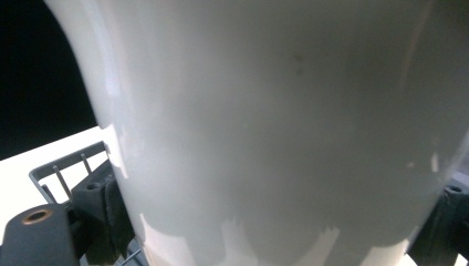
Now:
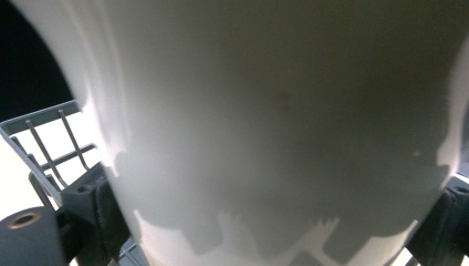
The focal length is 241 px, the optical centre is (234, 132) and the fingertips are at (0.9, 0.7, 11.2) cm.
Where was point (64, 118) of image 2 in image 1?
[85, 160]
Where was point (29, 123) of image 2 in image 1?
[55, 168]
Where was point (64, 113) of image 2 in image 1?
[86, 156]
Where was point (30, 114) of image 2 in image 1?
[57, 160]
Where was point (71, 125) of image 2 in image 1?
[90, 165]
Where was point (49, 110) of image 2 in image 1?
[73, 154]
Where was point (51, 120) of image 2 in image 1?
[74, 163]
